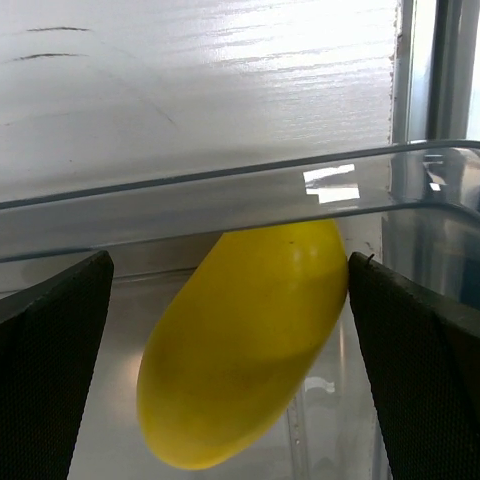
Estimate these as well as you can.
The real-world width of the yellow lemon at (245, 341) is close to 5cm.
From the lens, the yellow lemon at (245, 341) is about 13cm away.
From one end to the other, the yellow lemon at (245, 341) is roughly 10cm.
